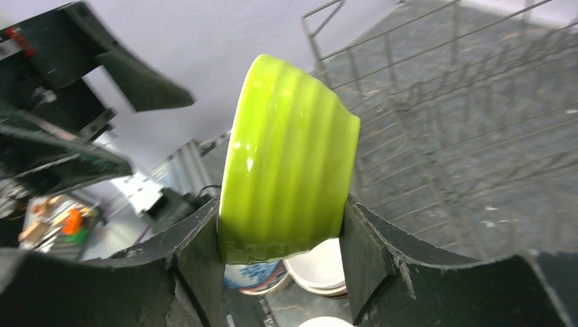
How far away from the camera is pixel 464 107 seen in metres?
0.519

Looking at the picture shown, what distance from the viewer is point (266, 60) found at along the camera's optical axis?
120 mm

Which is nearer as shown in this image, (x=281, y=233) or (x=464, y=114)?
(x=281, y=233)

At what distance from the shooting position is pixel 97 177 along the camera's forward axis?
206mm

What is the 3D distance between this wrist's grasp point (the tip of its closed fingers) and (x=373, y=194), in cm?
38.1

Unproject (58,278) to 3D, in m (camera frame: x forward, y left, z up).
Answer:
(0.040, 0.031, -0.016)

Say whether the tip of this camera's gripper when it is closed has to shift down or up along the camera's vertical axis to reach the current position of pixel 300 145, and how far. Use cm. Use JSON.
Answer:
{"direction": "up", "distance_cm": 2.4}

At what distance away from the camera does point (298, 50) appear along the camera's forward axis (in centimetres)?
78.0

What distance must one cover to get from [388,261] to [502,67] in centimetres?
62.1

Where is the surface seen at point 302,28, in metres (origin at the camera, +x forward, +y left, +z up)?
(0.745, -0.039, 0.346)

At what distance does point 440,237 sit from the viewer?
16.47 inches

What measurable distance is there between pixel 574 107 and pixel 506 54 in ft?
0.517

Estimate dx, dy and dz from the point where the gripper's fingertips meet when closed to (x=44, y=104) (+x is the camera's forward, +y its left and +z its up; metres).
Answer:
(0.076, 0.186, 0.063)

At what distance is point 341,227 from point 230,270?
0.355m

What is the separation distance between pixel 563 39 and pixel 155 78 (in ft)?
2.180

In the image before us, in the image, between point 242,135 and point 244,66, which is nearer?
point 242,135

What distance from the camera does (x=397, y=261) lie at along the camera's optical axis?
68 millimetres

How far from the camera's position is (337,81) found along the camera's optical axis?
0.694 meters

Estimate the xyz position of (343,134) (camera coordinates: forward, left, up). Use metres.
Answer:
(0.123, -0.023, 0.012)

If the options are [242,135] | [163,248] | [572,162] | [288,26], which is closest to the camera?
[163,248]

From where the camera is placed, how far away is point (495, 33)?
0.582 m

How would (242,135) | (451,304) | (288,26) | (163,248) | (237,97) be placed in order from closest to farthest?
(451,304) < (163,248) < (242,135) < (288,26) < (237,97)

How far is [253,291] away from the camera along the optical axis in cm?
42.4

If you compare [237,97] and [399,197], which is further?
[237,97]

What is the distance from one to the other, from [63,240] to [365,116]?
82.0cm

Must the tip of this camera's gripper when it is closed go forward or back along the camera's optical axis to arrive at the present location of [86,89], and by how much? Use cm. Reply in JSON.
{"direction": "forward", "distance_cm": 11.5}

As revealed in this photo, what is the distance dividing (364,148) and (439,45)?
279mm
